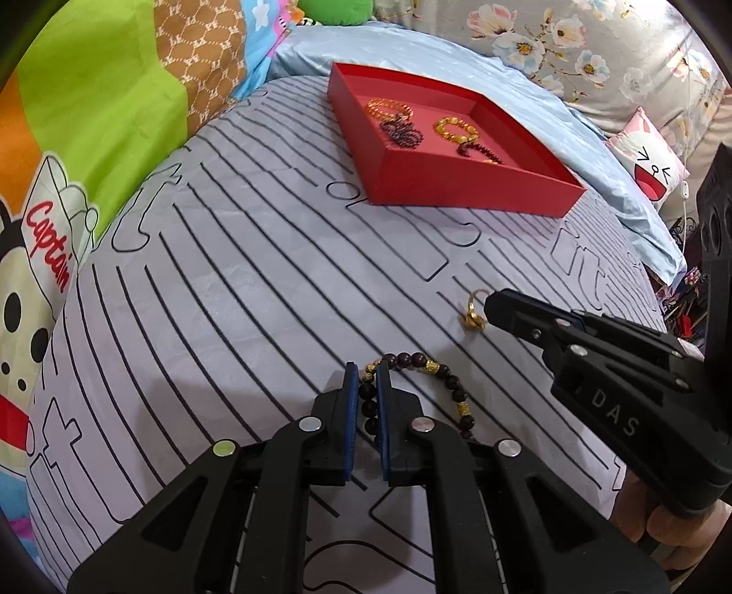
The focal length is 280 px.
> How far away from the viewer does the spot at pixel (164, 373) sit, in m? Round it. Reply in plain English.
0.11 m.
> Which of the spot at pixel (569, 436) and the spot at pixel (566, 261) is at the greater distance from the camera? Reply in plain English.
The farther one is the spot at pixel (566, 261).
> depth of the spot at pixel (498, 372)
Give it in m. Round it. Reply in plain English.
Somewhere near 0.15 m.
> Tell me the distance from the viewpoint to the spot at pixel (414, 192). Give it in m. Round it. Reply in plain English.
0.19 m, roughly.
